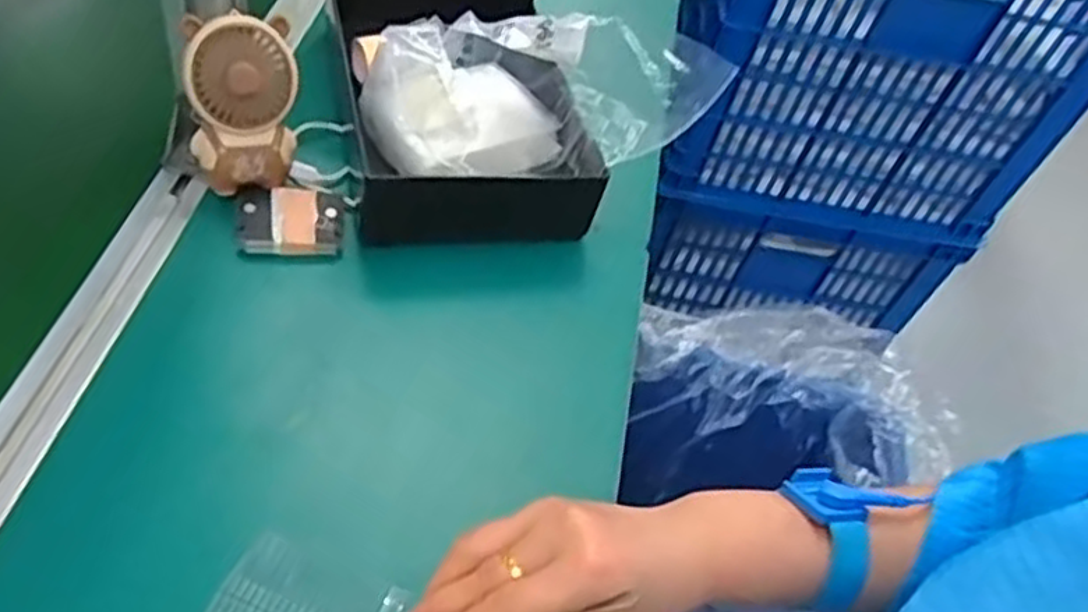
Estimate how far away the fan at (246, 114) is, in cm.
54.2
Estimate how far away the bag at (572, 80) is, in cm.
57.6
